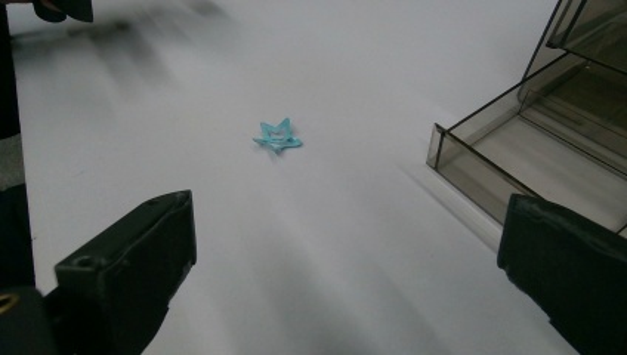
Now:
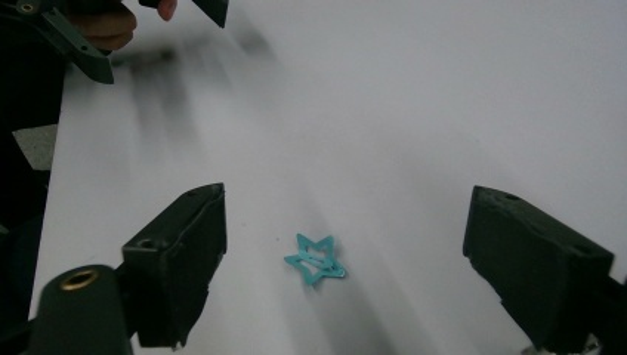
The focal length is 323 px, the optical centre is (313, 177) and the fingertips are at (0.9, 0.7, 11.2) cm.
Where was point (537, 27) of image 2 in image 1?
out of view
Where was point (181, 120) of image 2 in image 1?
[153, 66]
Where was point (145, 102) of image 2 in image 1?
[113, 58]
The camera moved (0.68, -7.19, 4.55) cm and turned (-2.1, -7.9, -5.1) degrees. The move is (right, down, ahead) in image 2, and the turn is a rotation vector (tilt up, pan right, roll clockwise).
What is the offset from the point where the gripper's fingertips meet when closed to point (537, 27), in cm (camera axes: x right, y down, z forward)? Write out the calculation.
Same point in image 1: out of view, so can't triangulate
Depth ≈ 23.6 cm
Right of the camera ≈ 16.6 cm
Down from the camera ≈ -11.1 cm
From the fingertips = (right, down, depth) - fingertips = (16.6, -11.1, 23.6) - (0.9, 0.7, 11.2) = (15.7, -11.8, 12.4) cm
Is that point where the fingertips would close? no
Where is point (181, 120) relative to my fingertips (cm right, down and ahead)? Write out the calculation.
Same point in image 1: (153, 66)
Lens distortion: small
With the camera's turn undone = (153, 66) rotated by (2.1, 7.9, 5.1) degrees = (214, 48)
Shift in y = 48 - 120 = -72 px
Pixels from centre = 48 - 177 = -129 px
Depth = (focal length · move down - pixels from centre · move ahead) / shift = (323 · (-7.19) - (-129) · 4.55) / (-72) = (-2322.37 - (-586.95)) / (-72) = -1735.42 / (-72) = 24.1 cm
Right of the camera = (x - centre x) · depth / focal length = (181 - 313) · 24.1 / 323 = -9.8 cm
Down from the camera = (y - centre y) · depth / focal length = (120 - 177) · 24.1 / 323 = -4.3 cm
From the fingertips = (right, down, depth) - fingertips = (-9.8, -4.3, 24.1) - (0.9, 0.7, 11.2) = (-10.7, -5.0, 12.9) cm
Is that point where the fingertips would close? no
